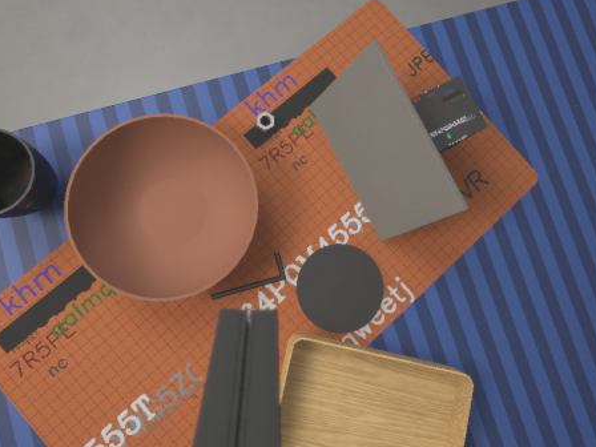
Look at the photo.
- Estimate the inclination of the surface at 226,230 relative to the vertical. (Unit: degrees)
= 51
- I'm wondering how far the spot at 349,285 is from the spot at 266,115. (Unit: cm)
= 21.6
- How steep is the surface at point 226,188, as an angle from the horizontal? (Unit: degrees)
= 39
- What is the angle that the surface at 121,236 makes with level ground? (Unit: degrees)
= 34
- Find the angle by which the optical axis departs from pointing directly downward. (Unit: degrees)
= 8
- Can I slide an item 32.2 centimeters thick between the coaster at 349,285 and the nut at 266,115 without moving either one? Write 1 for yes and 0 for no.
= 0
